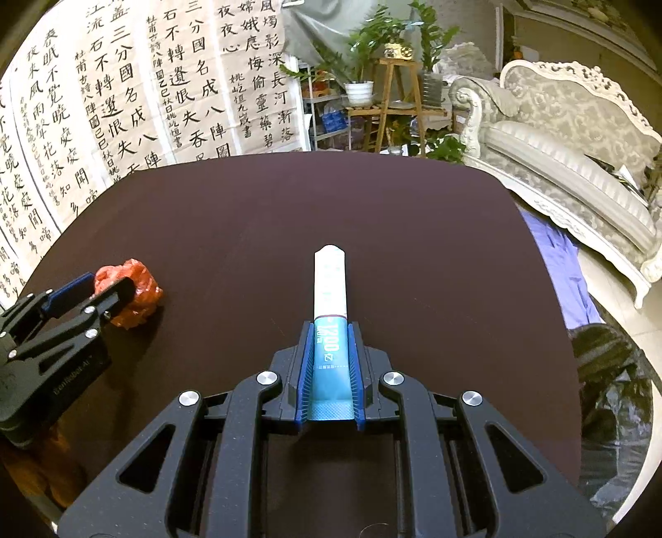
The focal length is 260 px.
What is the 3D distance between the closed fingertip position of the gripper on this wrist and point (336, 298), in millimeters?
21

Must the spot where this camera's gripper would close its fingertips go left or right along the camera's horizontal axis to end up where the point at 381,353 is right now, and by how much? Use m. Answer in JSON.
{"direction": "right", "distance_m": 0.018}

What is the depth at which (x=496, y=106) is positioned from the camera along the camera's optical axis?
110.5cm

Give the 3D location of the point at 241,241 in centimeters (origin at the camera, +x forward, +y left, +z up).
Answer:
(21.8, 8.1, 2.4)

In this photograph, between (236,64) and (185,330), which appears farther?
(236,64)

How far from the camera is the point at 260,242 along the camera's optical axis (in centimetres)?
21.5

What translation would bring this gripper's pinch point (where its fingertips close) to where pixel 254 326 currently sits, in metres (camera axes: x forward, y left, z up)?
(0.028, 0.051, -0.001)

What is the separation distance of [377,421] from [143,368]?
0.538ft

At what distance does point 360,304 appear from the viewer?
0.164 meters

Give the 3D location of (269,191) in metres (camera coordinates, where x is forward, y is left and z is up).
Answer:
(0.277, 0.071, 0.088)

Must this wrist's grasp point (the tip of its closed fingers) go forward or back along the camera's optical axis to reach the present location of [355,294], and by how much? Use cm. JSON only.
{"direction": "forward", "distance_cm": 4.1}

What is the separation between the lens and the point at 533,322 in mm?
138

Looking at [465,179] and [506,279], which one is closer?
[506,279]

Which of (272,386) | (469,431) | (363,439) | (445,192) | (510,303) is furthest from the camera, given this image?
(445,192)

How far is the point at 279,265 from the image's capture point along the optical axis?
0.635 feet

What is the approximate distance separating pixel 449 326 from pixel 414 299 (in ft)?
0.099

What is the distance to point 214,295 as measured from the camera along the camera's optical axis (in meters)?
0.177

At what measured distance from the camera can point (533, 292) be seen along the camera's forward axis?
0.154 m

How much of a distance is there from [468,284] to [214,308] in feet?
0.605

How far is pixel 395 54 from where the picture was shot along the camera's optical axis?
2.992 ft

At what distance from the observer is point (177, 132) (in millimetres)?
790

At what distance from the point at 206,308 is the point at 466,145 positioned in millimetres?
1727

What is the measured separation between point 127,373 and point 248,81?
1123 millimetres

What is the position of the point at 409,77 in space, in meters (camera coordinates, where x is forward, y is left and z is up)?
(1.040, -0.414, 1.018)

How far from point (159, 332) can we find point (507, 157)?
1.706m

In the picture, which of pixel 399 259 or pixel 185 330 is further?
pixel 399 259

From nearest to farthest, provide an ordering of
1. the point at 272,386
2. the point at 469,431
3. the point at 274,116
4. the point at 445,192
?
1. the point at 469,431
2. the point at 272,386
3. the point at 445,192
4. the point at 274,116
